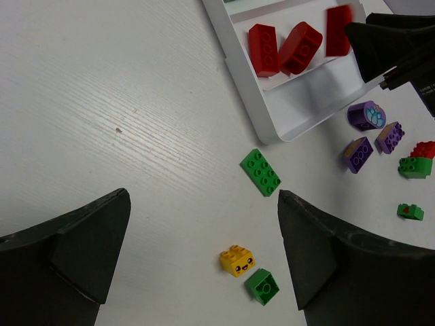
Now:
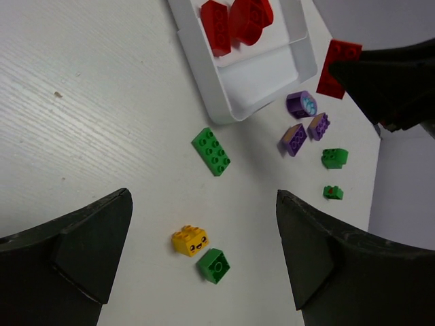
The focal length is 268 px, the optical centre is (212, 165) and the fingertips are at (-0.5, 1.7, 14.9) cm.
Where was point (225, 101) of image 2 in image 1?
[271, 123]
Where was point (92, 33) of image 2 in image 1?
[147, 73]
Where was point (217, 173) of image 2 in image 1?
[267, 194]
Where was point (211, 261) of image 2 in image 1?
[259, 282]
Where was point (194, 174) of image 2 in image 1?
[242, 195]
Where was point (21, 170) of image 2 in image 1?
[90, 196]
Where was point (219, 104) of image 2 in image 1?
[267, 126]
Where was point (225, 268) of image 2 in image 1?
[274, 290]
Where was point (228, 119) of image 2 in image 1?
[276, 140]
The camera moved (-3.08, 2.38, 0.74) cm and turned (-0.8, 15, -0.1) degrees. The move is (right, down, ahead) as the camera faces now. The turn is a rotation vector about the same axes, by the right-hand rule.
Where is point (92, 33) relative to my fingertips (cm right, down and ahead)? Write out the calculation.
Same point in image 1: (147, 73)
Lens distortion: small
Corrected for the turn = (147, 73) rotated by (0.8, -15, 0.1) degrees = (65, 58)
Shift in x = 65 - 92 = -27 px
Pixels from centre = 65 - 212 = -147 px
Depth = (focal length * move right - pixels from centre * move ahead) / shift = (268 * (-3.08) - (-147) * 0.74) / (-27) = (-825.44 - (-108.78)) / (-27) = -716.66 / (-27) = 26.5 cm
Right of the camera ≈ -12.0 cm
Down from the camera ≈ -13.2 cm
Offset = (right, down, depth) - fingertips = (-12.0, -13.2, 26.5) - (-0.5, 1.7, 14.9) = (-11.5, -14.9, 11.6) cm
Would closing now pinch that exact spot? no
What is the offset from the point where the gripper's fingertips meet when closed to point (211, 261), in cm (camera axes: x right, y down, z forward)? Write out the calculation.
Same point in image 1: (259, 282)
Lens distortion: small
Corrected for the turn = (259, 282) rotated by (0.8, -15, 0.1) degrees = (188, 276)
Shift in x = 188 - 211 = -23 px
Pixels from centre = 188 - 212 = -24 px
Depth = (focal length * move right - pixels from centre * move ahead) / shift = (268 * (-3.08) - (-24) * 0.74) / (-23) = (-825.44 - (-17.76)) / (-23) = -807.68 / (-23) = 35.1 cm
Right of the camera = (x - centre x) * depth / focal length = (211 - 212) * 35.1 / 268 = -0.1 cm
Down from the camera = (y - centre y) * depth / focal length = (261 - 165) * 35.1 / 268 = 12.6 cm
Offset = (right, down, depth) - fingertips = (-0.1, 12.6, 35.1) - (-0.5, 1.7, 14.9) = (0.4, 10.9, 20.2) cm
Would closing now pinch that exact spot? no
